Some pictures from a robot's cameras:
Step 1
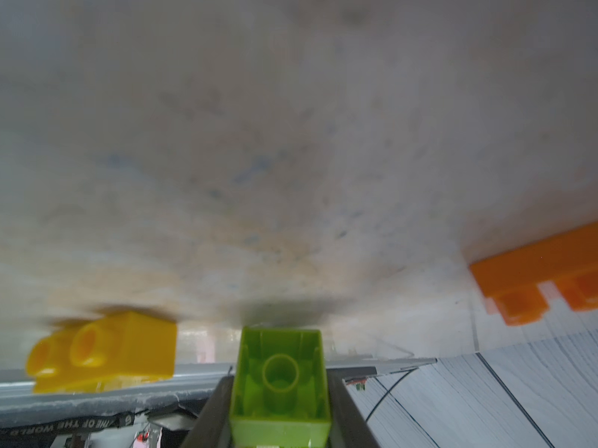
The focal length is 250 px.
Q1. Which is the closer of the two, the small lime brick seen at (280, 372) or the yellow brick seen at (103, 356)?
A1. The yellow brick, it seems.

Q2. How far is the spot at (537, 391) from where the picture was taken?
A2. That's 44.5 centimetres.

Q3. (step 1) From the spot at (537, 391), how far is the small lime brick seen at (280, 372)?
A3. Roughly 59.5 centimetres.

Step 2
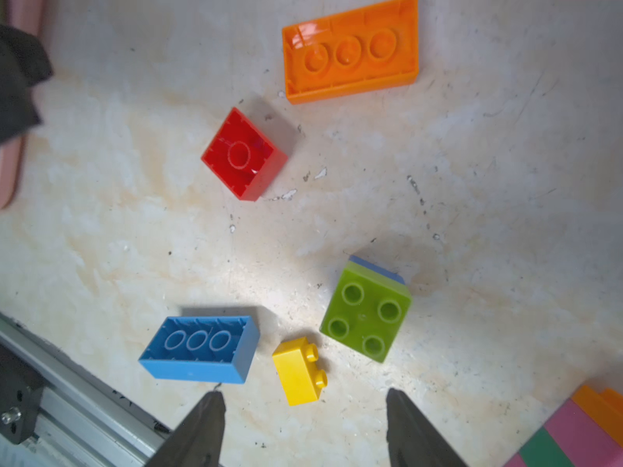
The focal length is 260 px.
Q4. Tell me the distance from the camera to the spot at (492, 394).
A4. Looks like 13.8 centimetres.

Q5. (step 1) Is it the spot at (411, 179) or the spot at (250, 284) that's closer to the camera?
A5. That would be the spot at (411, 179).

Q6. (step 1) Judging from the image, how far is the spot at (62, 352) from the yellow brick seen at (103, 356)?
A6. I get 1.7 centimetres.

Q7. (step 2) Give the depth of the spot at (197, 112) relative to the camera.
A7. It's about 16.6 centimetres away.

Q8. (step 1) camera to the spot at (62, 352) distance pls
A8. Maybe 6.3 centimetres.

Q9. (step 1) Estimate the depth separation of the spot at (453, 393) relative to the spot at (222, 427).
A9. 45.6 centimetres.

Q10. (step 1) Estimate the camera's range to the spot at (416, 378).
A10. That's 56.3 centimetres.

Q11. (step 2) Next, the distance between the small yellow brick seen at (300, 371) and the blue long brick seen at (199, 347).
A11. ~6.1 centimetres

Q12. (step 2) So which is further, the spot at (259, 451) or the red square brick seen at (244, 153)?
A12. The more distant is the spot at (259, 451).

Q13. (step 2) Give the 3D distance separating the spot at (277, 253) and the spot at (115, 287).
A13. It comes to 13.5 centimetres.

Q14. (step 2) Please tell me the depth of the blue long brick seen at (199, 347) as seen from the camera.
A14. 15.0 centimetres from the camera.

